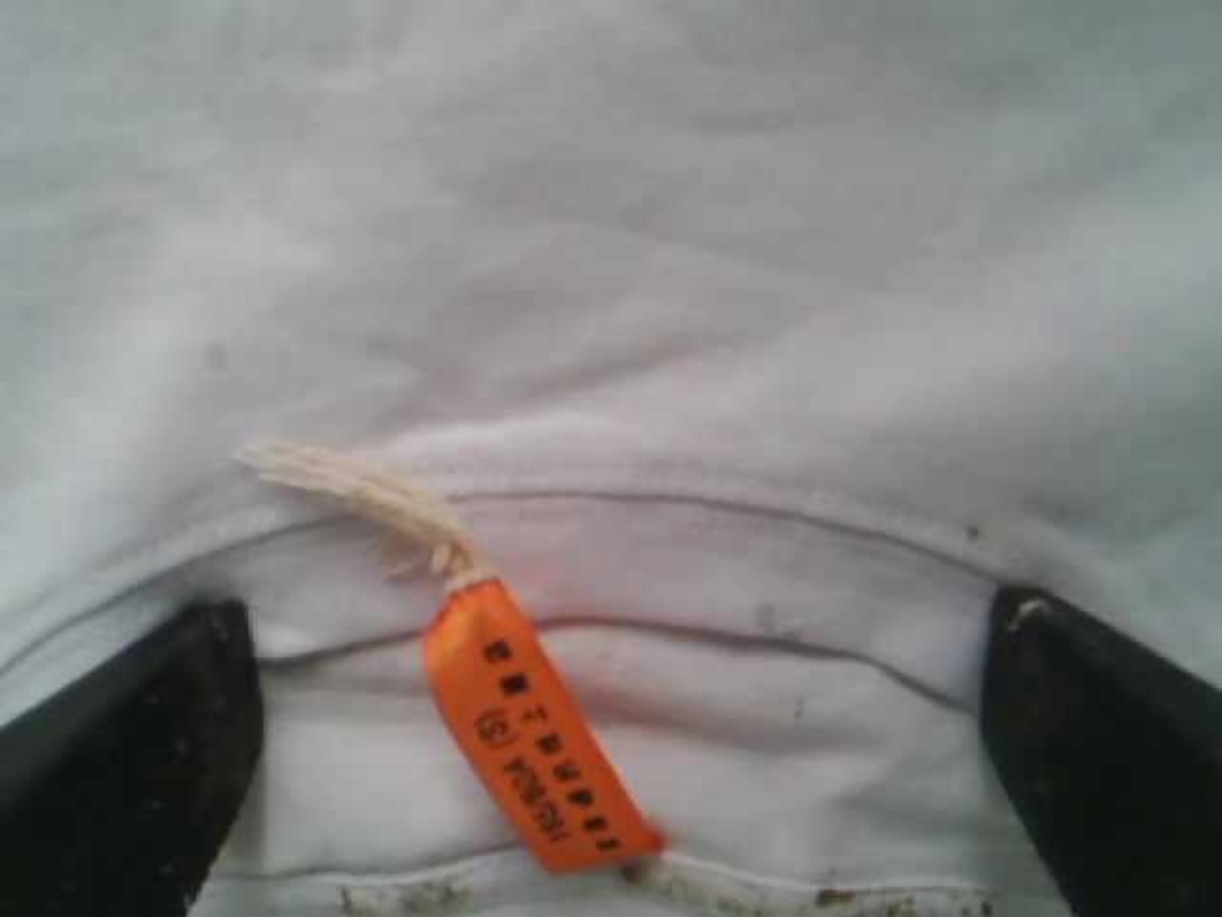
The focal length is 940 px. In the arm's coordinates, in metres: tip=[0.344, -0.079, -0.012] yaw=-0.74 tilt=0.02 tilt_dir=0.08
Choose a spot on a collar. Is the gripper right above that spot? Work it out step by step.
Collar: at (766, 554)
Where the gripper would land: (620, 651)
Offset right in the picture ≈ 0.018 m
Offset up in the picture ≈ 0.014 m
Picture right, in the arm's axes = (cos(yaw), sin(yaw)) = (cos(-0.74), sin(-0.74)) = (0.738, -0.674)
Picture up, in the arm's axes = (-sin(yaw), cos(yaw)) = (0.674, 0.738)
Move = offset right × picture right + offset up × picture up = 0.018 × (0.738, -0.674) + 0.014 × (0.674, 0.738) = (0.023, -0.002) m
New position = tip + move = (0.344, -0.079) + (0.023, -0.002) = (0.367, -0.081) m
Length of the move = √(0.023² + (-0.002)²) = 0.023 m
Lined up (within 0.02 m)? 0.023 ≥ 0.02, so no
